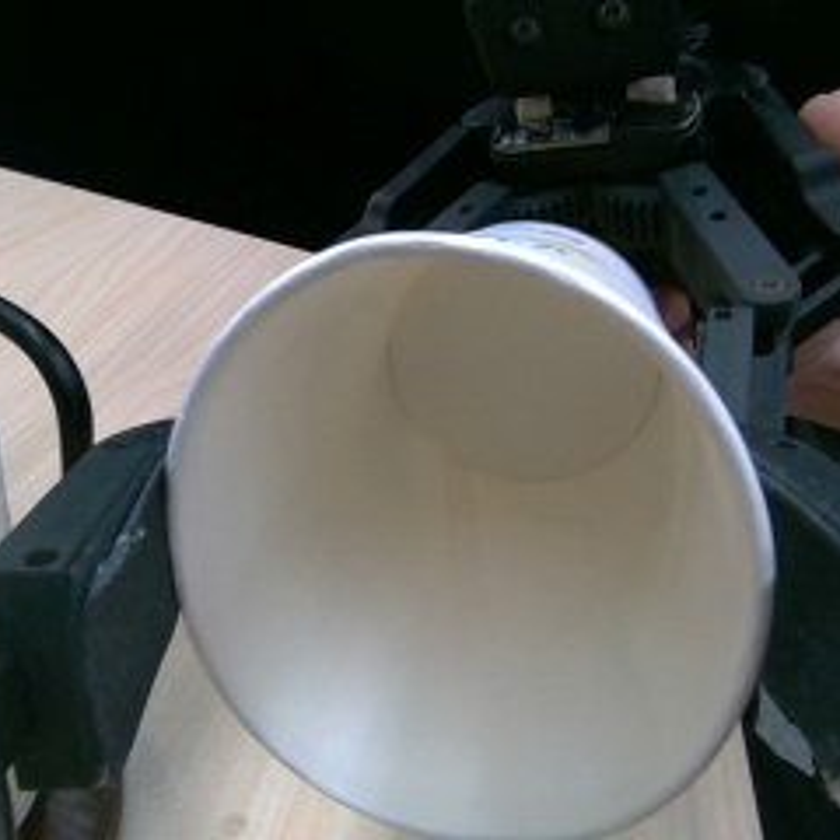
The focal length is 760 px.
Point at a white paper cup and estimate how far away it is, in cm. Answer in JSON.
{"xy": [582, 551], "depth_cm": 10.6}
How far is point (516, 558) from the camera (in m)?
0.113
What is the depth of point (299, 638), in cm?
9.5
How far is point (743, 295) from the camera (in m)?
0.140
